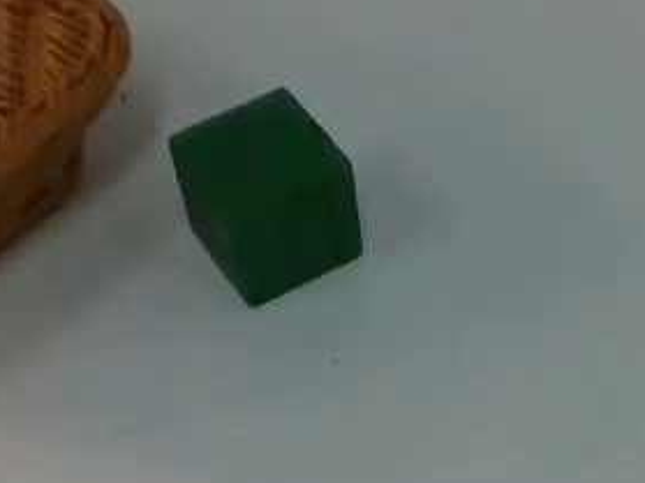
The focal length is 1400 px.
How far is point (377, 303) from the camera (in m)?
0.519
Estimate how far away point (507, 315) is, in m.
0.515
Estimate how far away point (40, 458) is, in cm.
48.2
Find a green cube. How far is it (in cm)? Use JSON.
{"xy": [267, 195], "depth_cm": 48.4}
